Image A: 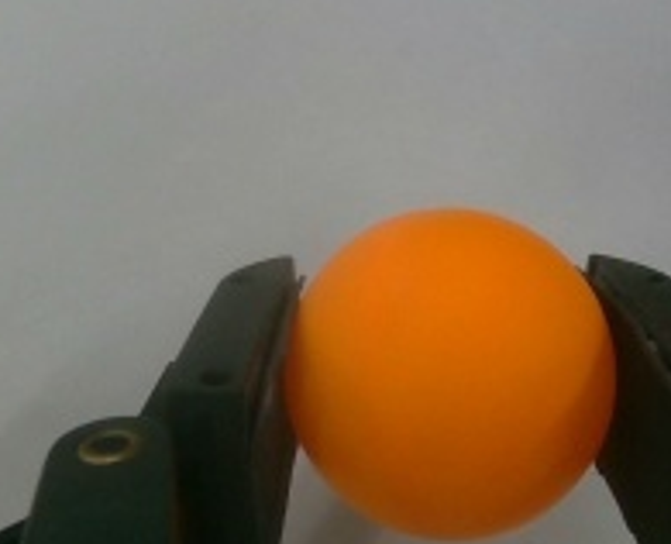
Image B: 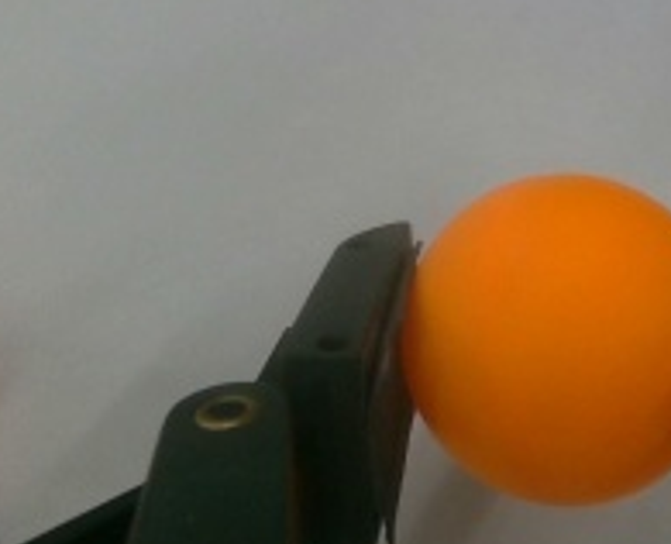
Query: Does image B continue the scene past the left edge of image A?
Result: yes
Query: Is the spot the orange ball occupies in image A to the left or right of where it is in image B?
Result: left
